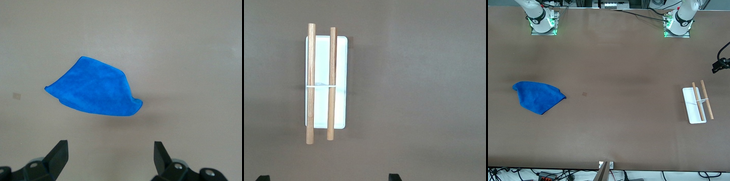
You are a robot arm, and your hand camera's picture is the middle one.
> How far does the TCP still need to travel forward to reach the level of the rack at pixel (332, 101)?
It's 0.272 meters.
